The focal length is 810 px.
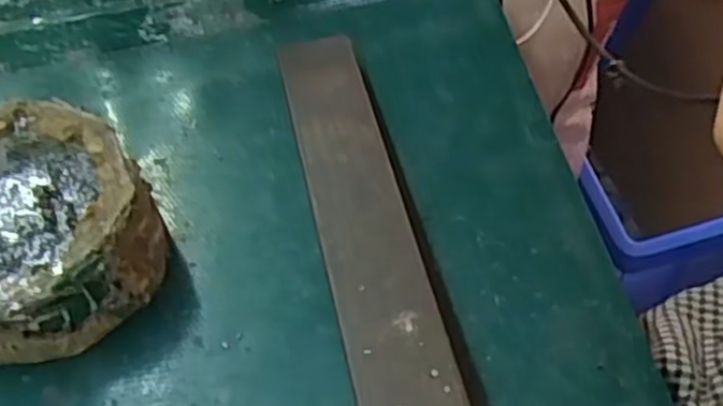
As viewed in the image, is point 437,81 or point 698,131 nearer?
point 437,81

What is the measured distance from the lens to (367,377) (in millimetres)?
223

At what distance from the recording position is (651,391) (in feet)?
0.794

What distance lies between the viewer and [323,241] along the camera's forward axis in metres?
0.258

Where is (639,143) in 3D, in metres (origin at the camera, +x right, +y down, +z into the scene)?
(0.344, -0.074, 0.996)

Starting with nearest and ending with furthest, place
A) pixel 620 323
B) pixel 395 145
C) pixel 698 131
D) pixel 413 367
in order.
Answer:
pixel 413 367, pixel 620 323, pixel 395 145, pixel 698 131

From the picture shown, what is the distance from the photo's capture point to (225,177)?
0.311 m

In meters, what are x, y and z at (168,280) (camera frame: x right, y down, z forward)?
(-0.067, 0.027, 0.283)

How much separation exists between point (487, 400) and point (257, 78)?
16.9 cm

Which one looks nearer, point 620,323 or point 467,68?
point 620,323

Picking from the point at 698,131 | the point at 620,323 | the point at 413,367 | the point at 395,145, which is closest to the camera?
the point at 413,367

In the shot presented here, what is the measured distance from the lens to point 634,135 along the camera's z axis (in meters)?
0.988

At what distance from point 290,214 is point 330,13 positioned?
0.103 metres

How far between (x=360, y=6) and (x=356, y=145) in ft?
0.308

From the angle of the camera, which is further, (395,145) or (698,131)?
(698,131)

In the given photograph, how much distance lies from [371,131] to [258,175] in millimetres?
50

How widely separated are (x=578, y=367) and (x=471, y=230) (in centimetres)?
6.1

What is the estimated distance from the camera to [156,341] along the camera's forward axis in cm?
27.0

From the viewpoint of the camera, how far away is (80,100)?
13.42 inches

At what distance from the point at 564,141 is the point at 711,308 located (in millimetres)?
478

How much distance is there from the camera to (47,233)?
0.272 meters

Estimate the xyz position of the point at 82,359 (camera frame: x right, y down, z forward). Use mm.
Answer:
(-92, 51, 268)

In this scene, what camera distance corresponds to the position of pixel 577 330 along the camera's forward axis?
0.842 ft
